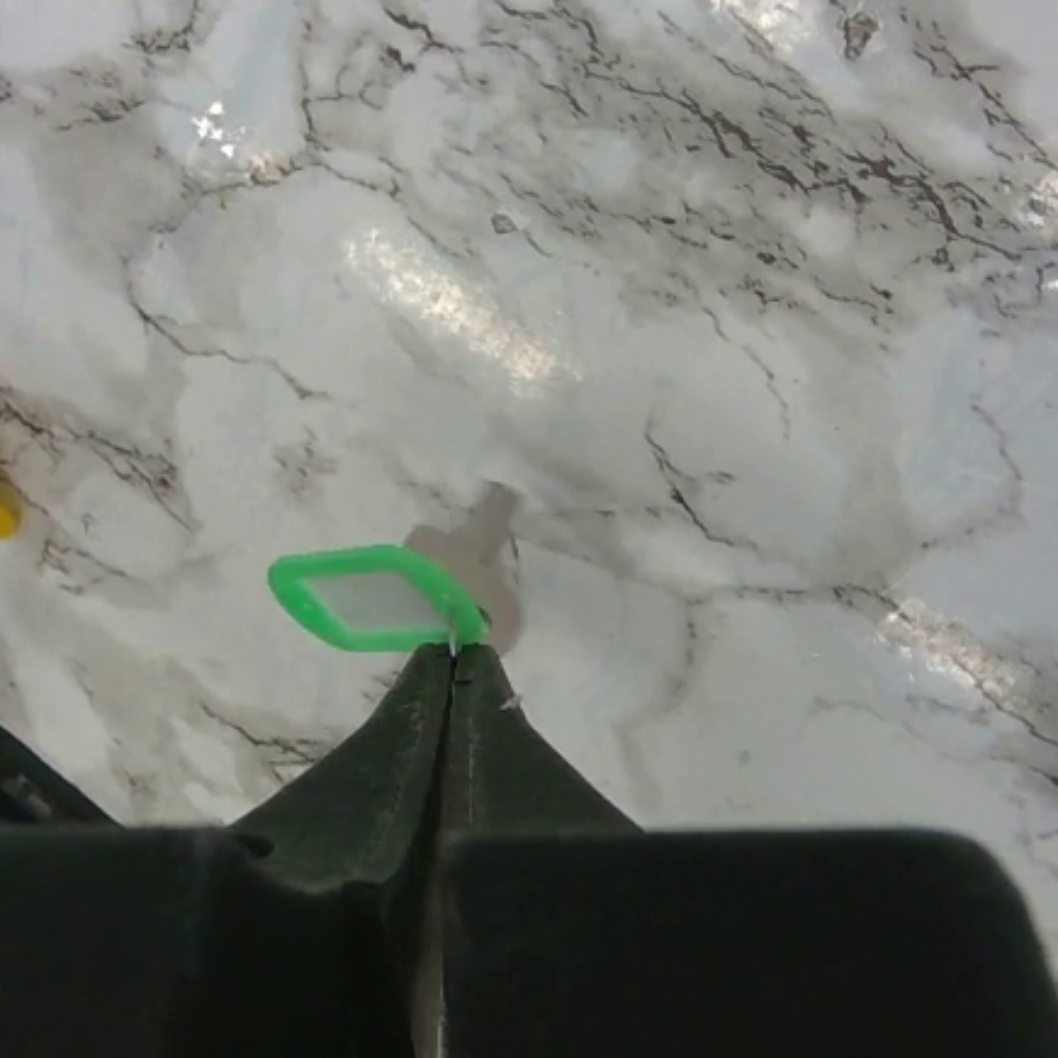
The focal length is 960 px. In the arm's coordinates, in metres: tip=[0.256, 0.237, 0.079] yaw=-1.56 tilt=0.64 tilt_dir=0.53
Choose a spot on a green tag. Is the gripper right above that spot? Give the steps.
Green tag: at (383, 597)
Going straight down, the gripper lands at: (571, 539)
Error right in the picture ≈ -0.009 m
Error up in the picture ≈ 0.013 m (as if seen from straight overhead; perspective puts the point's pixel below the landing spot)
Picture right, in the arm's axes = (cos(yaw), sin(yaw)) = (cos(-1.56), sin(-1.56)) = (0.011, -1.000)
Picture up, in the arm's axes = (-sin(yaw), cos(yaw)) = (1.000, 0.011)
Move = error right × picture right + error up × picture up = -0.009 × (0.011, -1.000) + 0.013 × (1.000, 0.011) = (0.013, 0.009) m
New position = tip + move = (0.256, 0.237) + (0.013, 0.009) = (0.269, 0.246) m
Length of the move = √(0.013² + 0.009²) = 0.016 m
Lined up (within 0.02 m)? 0.016 < 0.02, so yes
